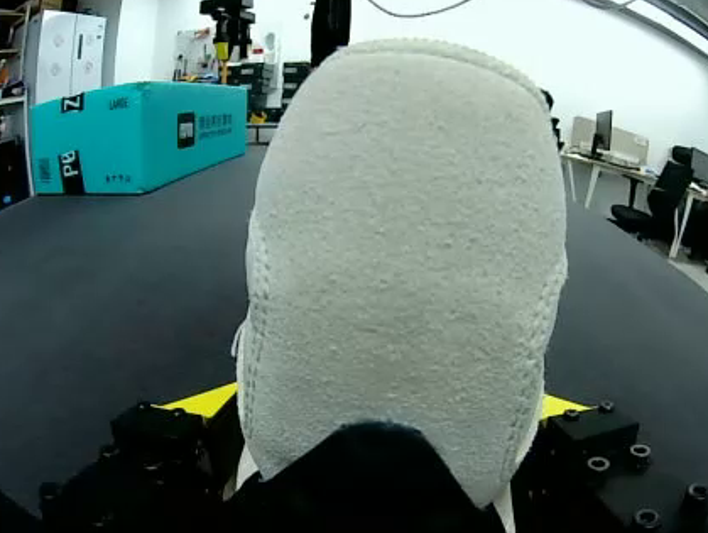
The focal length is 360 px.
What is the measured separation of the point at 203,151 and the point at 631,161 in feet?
12.755

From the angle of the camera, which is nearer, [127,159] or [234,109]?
[127,159]

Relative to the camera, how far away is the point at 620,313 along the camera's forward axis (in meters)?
0.211

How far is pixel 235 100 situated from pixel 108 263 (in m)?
0.553

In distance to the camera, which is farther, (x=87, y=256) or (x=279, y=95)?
(x=279, y=95)

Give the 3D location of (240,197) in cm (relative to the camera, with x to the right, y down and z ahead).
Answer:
(-14.2, -8.5, 42.5)

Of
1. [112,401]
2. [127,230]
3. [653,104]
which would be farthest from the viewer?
[653,104]

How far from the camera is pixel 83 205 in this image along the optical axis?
0.382m

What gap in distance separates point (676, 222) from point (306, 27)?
408.4 centimetres

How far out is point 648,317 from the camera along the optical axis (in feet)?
0.671

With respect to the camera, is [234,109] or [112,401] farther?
[234,109]

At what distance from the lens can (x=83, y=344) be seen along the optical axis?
0.152 metres

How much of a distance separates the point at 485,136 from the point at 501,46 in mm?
3444

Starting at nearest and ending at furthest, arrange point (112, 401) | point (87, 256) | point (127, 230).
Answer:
1. point (112, 401)
2. point (87, 256)
3. point (127, 230)

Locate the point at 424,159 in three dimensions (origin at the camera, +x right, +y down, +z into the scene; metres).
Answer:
(0.011, -0.016, 0.052)

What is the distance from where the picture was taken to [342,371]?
0.058m

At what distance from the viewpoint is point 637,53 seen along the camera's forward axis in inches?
91.84

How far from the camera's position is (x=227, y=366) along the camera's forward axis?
15.7cm

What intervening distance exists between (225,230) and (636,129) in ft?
13.600

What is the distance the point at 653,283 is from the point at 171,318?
1.331 feet

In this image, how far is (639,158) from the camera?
109.33 inches

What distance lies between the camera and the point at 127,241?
0.925 ft

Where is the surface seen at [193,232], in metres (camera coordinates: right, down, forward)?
(-0.150, -0.030, 0.308)
